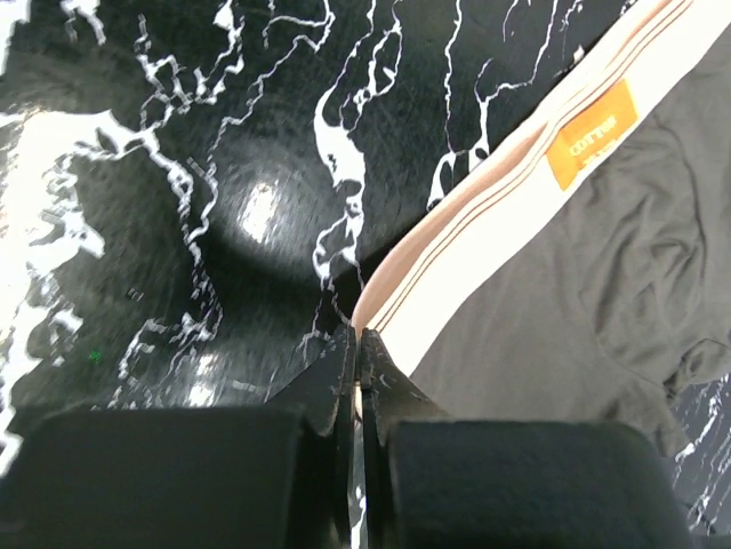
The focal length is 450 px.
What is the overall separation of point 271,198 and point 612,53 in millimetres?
169

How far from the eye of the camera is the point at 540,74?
0.626ft

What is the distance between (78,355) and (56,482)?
13.4 cm

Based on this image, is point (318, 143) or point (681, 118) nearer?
point (318, 143)

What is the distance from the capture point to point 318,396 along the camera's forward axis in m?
0.089

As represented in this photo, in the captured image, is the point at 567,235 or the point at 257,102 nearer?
the point at 257,102

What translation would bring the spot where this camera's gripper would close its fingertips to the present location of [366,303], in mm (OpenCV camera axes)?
(1, -9, 33)

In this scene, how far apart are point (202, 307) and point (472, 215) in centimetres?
11.5

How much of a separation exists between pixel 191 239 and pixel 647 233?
0.775 ft

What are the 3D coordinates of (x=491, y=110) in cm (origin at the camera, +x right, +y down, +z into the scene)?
(5.2, -7.0, 18.5)

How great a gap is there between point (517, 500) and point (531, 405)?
0.239 meters

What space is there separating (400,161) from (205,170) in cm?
7.3

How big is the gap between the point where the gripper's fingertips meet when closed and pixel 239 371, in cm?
5.3

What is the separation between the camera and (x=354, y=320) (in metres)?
0.182

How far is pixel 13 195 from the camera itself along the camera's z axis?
0.412 feet

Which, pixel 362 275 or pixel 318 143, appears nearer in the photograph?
pixel 318 143

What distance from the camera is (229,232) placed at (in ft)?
0.503

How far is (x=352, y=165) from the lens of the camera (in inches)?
6.52

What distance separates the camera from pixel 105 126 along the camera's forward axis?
130mm

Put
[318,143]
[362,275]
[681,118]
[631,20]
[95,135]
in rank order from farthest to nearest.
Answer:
[681,118] → [631,20] → [362,275] → [318,143] → [95,135]

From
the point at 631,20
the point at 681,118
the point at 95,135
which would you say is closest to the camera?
the point at 95,135

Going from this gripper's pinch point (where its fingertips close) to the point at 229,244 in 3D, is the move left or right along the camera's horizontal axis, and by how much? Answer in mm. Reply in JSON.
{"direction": "left", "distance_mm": 46}

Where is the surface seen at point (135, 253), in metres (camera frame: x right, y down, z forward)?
(-0.075, -0.008, 0.143)

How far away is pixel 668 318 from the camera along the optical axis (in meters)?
0.278

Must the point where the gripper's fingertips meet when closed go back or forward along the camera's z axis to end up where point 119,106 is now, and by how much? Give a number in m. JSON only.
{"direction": "back", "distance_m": 0.018}

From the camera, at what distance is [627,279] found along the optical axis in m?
0.252

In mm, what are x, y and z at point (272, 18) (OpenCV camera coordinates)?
(-30, -83, 142)
